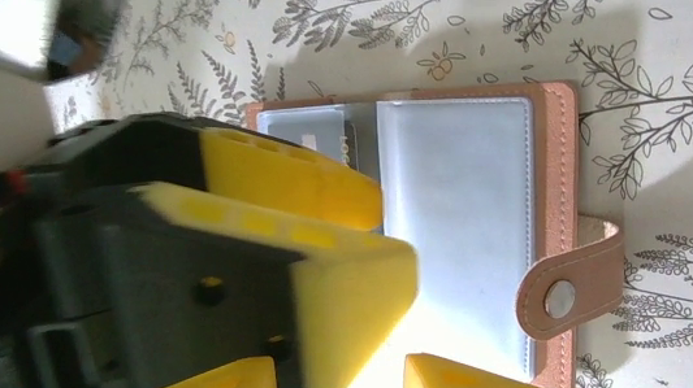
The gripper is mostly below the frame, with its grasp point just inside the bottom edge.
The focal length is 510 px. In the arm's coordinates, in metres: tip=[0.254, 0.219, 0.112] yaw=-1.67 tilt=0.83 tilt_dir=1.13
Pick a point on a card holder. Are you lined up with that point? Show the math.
Card holder: at (476, 164)
Going straight down, the gripper lands at: (550, 259)
Offset right in the image ≈ -0.025 m
Offset up in the image ≈ 0.028 m
Image right, in the arm's axes = (cos(yaw), sin(yaw)) = (cos(-1.67), sin(-1.67)) = (-0.099, -0.995)
Image up, in the arm's axes = (-sin(yaw), cos(yaw)) = (0.995, -0.099)
Move = offset right × image right + offset up × image up = -0.025 × (-0.099, -0.995) + 0.028 × (0.995, -0.099) = (0.030, 0.022) m
Target = tip + move = (0.254, 0.219) + (0.030, 0.022) = (0.284, 0.241) m
Length of the move = √(0.030² + 0.022²) = 0.037 m
Lined up (within 0.02 m)? 0.037 ≥ 0.02, so no
